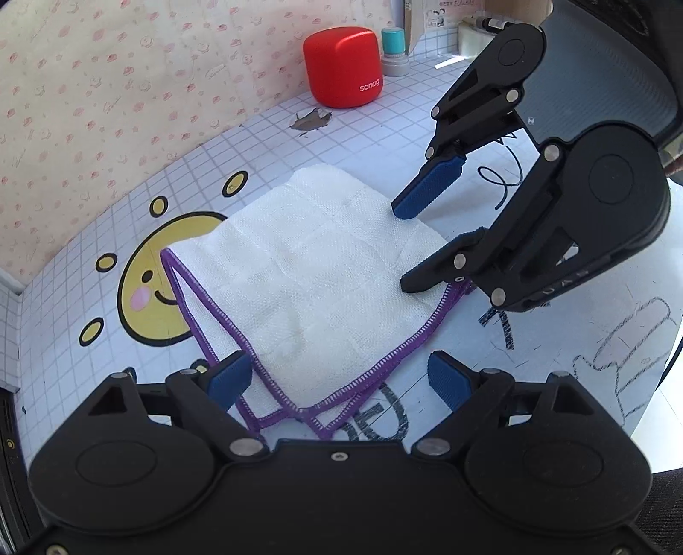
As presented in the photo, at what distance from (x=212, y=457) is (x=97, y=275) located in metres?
0.261

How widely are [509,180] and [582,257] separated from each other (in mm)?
168

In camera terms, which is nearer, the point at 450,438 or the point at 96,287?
the point at 450,438

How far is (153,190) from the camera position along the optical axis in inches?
10.77

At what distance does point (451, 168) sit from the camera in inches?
5.85

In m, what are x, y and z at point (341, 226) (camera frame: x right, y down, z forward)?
(0.002, -0.033, 0.192)

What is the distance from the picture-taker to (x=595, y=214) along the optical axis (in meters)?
0.072

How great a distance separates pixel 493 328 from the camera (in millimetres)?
161

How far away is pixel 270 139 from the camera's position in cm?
28.2

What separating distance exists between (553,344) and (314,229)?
0.160 metres

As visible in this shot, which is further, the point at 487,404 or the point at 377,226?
the point at 377,226

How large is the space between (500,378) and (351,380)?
0.078m

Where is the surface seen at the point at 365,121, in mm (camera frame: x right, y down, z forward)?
(26, -151, 276)

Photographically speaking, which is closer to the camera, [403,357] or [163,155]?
[403,357]

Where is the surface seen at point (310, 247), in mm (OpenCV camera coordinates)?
(-16, -19, 184)

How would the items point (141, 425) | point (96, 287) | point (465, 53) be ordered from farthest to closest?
point (465, 53)
point (96, 287)
point (141, 425)

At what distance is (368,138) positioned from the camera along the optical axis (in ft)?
0.855

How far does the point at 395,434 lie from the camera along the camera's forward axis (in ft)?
0.463

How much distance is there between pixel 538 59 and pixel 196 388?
6.84 inches

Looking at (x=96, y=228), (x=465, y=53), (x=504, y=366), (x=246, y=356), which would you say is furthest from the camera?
(x=465, y=53)

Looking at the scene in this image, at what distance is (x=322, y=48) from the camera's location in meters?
0.233

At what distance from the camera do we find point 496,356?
0.501 feet

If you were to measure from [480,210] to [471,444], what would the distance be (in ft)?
0.596
